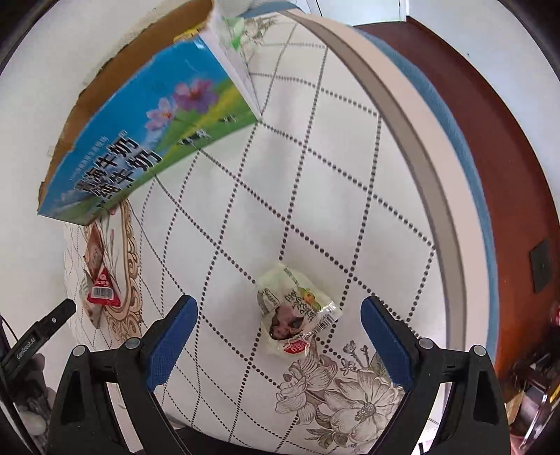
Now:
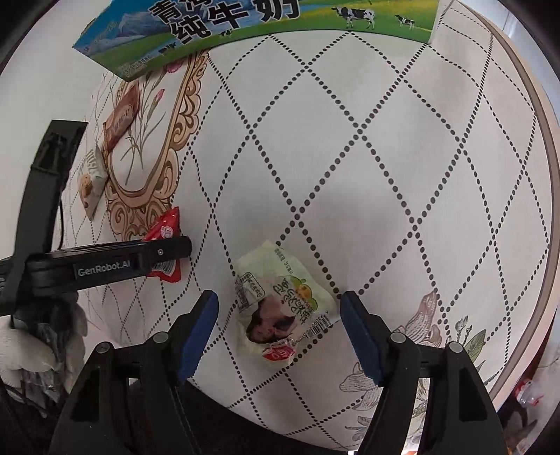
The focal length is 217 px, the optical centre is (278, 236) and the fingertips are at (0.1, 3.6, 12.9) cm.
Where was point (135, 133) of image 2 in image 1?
[107, 265]
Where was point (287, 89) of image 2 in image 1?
[174, 220]
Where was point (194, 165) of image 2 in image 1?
[145, 288]
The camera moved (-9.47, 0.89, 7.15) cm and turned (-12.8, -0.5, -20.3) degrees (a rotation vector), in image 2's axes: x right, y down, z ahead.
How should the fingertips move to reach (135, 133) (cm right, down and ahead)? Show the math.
In image 1: (107, 265)
Lens distortion: too large to triangulate
Estimated depth ≈ 18.1 cm
Right of the camera ≈ -15.8 cm
Down from the camera ≈ -11.4 cm
Offset = (right, down, depth) - fingertips = (-15.8, -11.4, 18.1) - (0.1, 3.6, 12.9) = (-15.9, -15.0, 5.2) cm
Between the fingers? no
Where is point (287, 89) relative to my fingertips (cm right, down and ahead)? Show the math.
In image 1: (174, 220)
Lens distortion: too large to triangulate
Estimated depth ≈ 11.9 cm
Right of the camera ≈ 0.6 cm
Down from the camera ≈ -9.8 cm
Offset = (right, down, depth) - fingertips = (0.6, -9.8, 11.9) - (0.1, 3.6, 12.9) = (0.5, -13.4, -1.0) cm
Between the fingers? no
